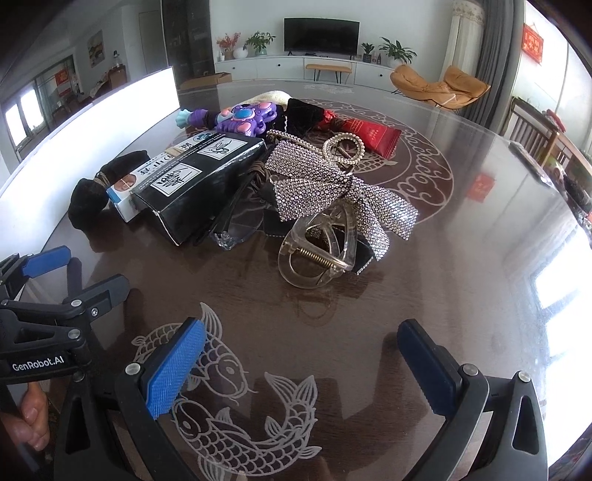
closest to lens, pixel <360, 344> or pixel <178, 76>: pixel <360, 344>
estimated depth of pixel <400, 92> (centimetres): 141.5
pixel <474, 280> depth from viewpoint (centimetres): 13.1
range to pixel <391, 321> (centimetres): 11.5
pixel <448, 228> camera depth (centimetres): 16.0
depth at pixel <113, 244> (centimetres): 14.6
